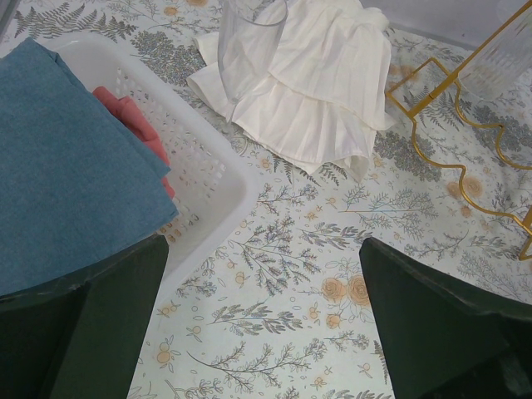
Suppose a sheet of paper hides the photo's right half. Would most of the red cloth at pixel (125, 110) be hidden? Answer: no
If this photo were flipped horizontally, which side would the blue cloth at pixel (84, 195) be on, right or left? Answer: right
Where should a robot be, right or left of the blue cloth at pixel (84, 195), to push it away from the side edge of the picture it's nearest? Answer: left
